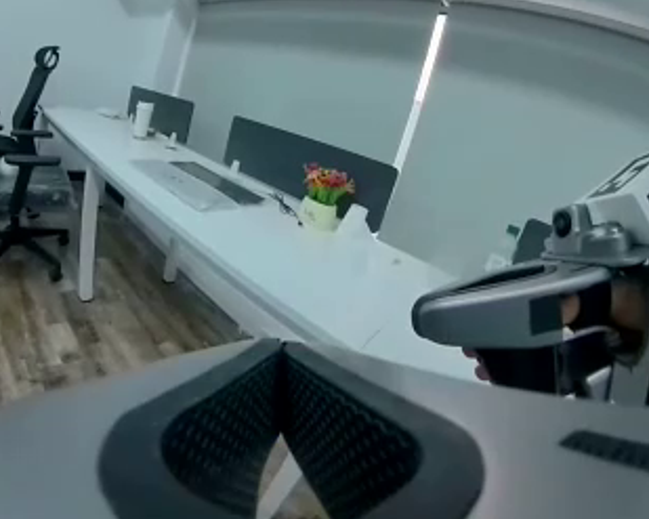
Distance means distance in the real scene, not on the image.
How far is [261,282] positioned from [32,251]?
1478 mm

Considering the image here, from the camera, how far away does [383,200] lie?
1.020 m

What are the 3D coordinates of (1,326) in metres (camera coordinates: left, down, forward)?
(1.268, 0.353, 0.916)

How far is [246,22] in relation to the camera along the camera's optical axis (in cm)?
152.9

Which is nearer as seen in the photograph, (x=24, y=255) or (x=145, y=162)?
(x=145, y=162)

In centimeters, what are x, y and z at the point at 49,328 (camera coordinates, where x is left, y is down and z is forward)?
(111.5, 35.0, 105.2)

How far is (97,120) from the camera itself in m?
1.485

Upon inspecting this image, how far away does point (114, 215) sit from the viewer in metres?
2.104

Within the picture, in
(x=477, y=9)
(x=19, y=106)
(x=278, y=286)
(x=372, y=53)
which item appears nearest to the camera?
(x=278, y=286)

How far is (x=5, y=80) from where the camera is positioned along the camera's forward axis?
1.374m

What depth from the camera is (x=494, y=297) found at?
0.534 feet

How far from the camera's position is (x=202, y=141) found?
6.161 feet

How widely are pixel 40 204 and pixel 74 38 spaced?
172.5cm

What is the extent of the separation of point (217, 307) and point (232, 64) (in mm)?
1465

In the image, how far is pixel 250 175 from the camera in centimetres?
128.1

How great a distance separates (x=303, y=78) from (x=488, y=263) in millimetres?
1213

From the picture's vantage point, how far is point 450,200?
120.3cm

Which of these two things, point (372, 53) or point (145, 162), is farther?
point (372, 53)

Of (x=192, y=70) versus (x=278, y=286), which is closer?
(x=278, y=286)

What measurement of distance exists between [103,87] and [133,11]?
0.728 meters

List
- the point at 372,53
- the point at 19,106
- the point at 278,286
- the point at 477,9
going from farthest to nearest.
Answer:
the point at 19,106 → the point at 372,53 → the point at 477,9 → the point at 278,286

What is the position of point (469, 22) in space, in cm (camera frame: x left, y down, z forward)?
(-61.1, -89.4, 99.2)

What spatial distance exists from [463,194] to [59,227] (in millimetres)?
2104
